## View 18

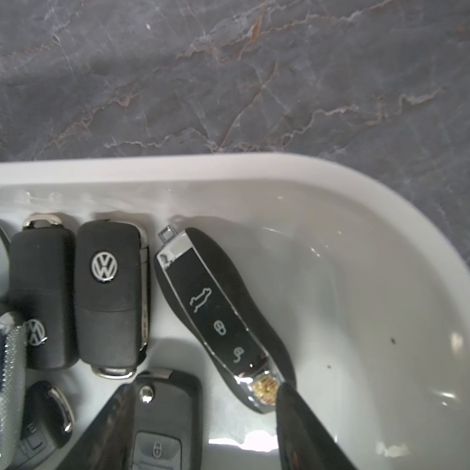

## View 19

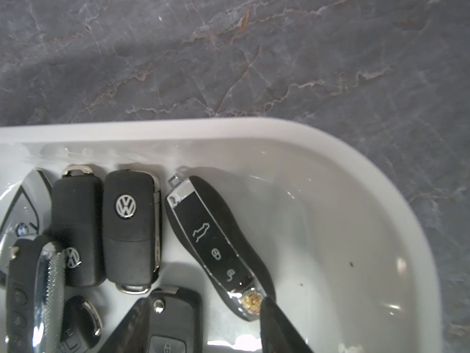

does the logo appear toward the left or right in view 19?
left

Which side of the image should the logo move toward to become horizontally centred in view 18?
right

